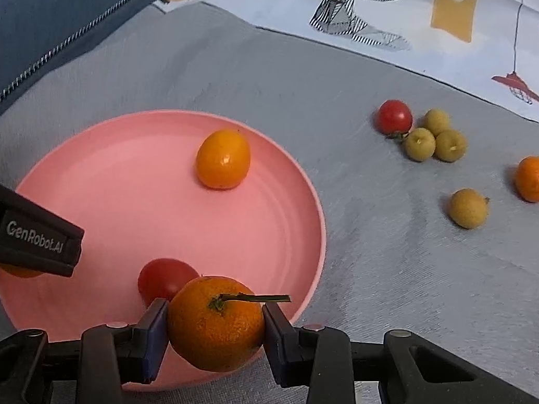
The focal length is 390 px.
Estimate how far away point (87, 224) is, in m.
0.244
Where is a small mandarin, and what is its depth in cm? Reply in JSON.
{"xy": [534, 178], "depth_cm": 23.9}
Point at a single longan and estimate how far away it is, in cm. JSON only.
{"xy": [468, 208], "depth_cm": 23.3}
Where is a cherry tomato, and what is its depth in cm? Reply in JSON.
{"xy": [393, 117], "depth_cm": 29.5}
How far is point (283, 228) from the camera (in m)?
0.235
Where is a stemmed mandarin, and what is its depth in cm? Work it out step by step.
Position in the image: (215, 323)
Edge pixels: (216, 276), (216, 372)
Apparent span = 372 − 276 = 96 px
Actual span ≈ 3.3 cm
Distance = focal length × actual span ÷ apparent span = 390 × 3.3 ÷ 96 = 13.4 cm
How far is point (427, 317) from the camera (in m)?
0.203
